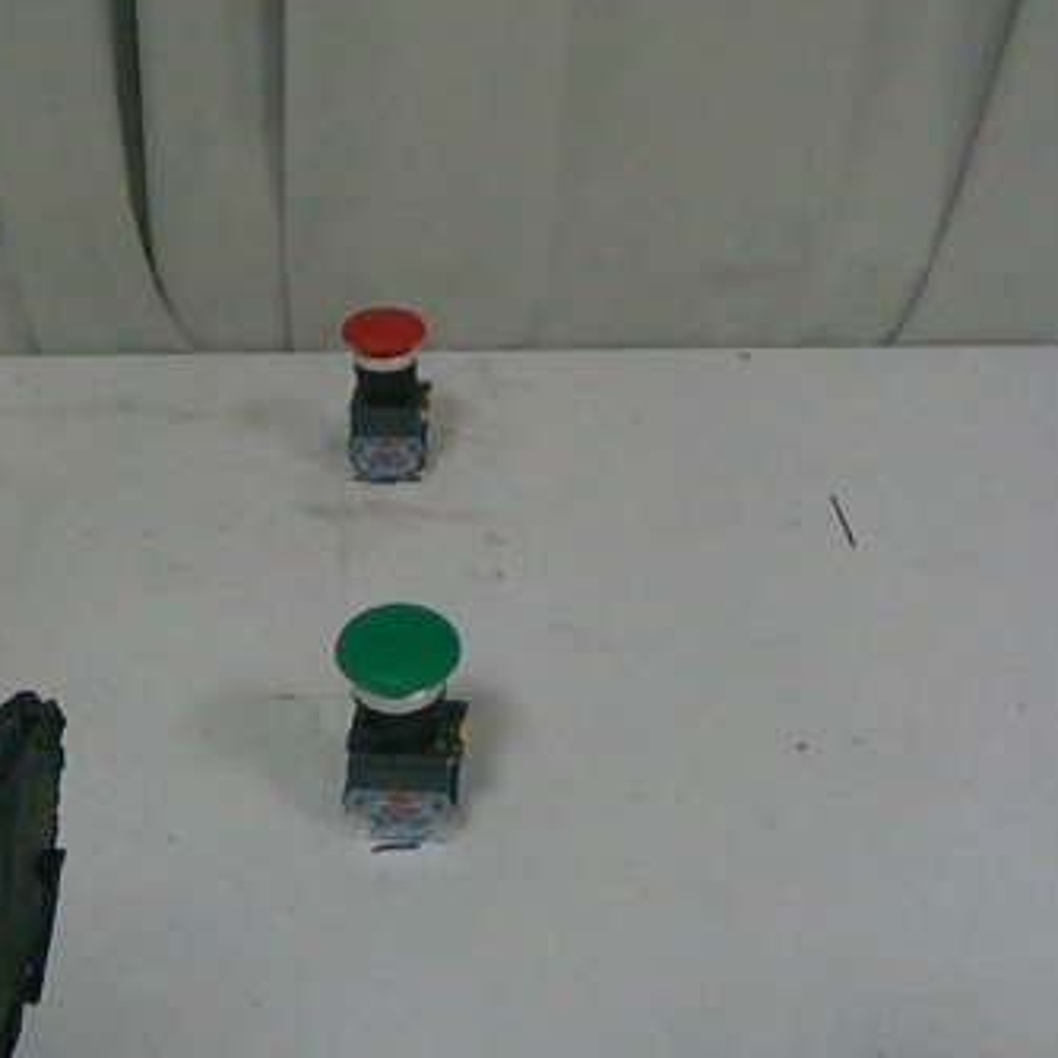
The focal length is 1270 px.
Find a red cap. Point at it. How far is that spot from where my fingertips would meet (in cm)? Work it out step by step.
Where the fingertips would meet: at (522, 698), depth ≈ 10.0 cm
Red cap: at (381, 334), depth ≈ 56.4 cm
Ahead = object depth - fingertip depth = 56.4 - 10.0 = 46.4 cm
Right of the fingertips ≈ -2.7 cm
Down from the fingertips ≈ -5.8 cm
Straight-line distance = √(ahead² + right² + down²) = √(46.4² + (-2.7)² + (-5.8)²) = 46.8 cm
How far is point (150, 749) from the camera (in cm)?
45.2
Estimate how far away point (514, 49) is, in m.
0.59
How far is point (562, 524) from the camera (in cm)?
56.6
